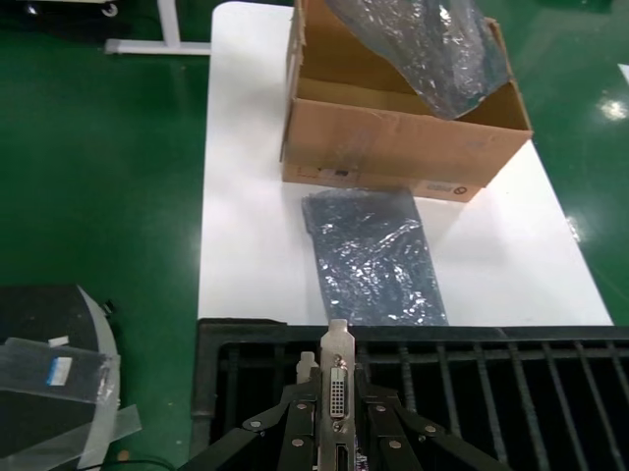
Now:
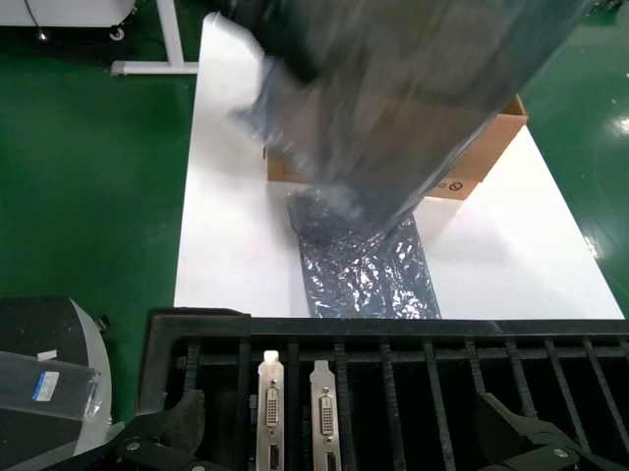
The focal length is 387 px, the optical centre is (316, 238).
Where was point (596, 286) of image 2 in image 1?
[584, 285]
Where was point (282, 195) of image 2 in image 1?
[297, 197]
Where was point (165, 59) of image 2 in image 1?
[161, 38]
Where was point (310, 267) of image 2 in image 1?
[325, 268]
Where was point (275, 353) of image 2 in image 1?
[311, 354]
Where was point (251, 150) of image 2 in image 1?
[267, 153]
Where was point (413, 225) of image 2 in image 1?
[420, 227]
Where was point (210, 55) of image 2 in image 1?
[221, 50]
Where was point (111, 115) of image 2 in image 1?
[107, 96]
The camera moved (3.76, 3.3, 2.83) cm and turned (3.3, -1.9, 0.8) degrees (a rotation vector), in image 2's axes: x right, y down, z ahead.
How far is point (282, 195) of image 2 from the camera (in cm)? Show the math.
In image 1: (297, 197)
Lens distortion: small
Without the rotation = (297, 197) rotated by (-3.3, 1.9, -0.8) degrees = (309, 220)
Shift in x = 309 − 282 = 27 px
Pixels from centre = 309 − 316 = -7 px
Depth = (focal length × move right − pixels from centre × move ahead) ÷ shift = (387 × 3.76 − (-7) × 2.83) ÷ 27 = (1455.12 − (-19.81)) ÷ 27 = 1474.93 ÷ 27 = 54.6 cm
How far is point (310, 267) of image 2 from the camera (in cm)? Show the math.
In image 1: (325, 268)
Lens distortion: small
Without the rotation = (325, 268) rotated by (-3.3, 1.9, -0.8) degrees = (339, 290)
Shift in x = 339 − 310 = 29 px
Pixels from centre = 339 − 316 = 23 px
Depth = (focal length × move right − pixels from centre × move ahead) ÷ shift = (387 × 3.76 − 23 × 2.83) ÷ 29 = (1455.12 − 65.09) ÷ 29 = 1390.03 ÷ 29 = 47.9 cm
